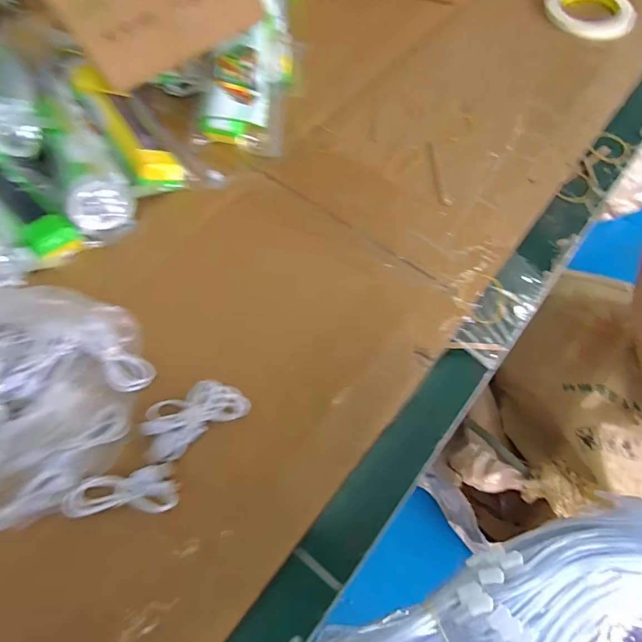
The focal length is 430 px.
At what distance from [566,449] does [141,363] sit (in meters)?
0.831

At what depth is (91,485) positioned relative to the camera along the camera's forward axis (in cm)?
31.9

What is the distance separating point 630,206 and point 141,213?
61.34 inches

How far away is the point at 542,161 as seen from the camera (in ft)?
1.543

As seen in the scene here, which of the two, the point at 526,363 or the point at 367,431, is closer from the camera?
the point at 367,431

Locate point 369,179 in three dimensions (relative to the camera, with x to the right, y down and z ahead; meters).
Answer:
(0.051, -0.149, 0.456)

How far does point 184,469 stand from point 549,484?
726mm

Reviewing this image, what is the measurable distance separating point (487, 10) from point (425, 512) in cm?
94.2

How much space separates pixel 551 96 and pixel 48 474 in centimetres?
64.2

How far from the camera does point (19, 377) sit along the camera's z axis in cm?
33.9

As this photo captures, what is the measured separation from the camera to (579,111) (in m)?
0.508

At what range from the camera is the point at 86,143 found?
16.04 inches

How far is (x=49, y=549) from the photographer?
298mm

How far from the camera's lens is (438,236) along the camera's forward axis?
0.428 m

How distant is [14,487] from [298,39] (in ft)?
1.872

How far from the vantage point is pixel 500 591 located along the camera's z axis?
0.207 metres

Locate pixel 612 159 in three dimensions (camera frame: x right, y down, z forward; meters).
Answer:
(0.336, -0.186, 0.500)

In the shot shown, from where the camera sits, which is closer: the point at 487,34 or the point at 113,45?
the point at 113,45

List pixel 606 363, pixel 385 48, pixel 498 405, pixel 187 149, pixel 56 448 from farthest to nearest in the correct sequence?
pixel 498 405, pixel 606 363, pixel 385 48, pixel 187 149, pixel 56 448

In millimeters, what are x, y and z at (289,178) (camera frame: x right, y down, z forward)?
(-34, -150, 458)

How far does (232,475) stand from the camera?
1.087 feet

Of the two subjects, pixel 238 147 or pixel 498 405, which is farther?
pixel 498 405

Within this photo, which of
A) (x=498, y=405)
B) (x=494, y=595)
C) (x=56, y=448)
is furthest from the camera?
(x=498, y=405)
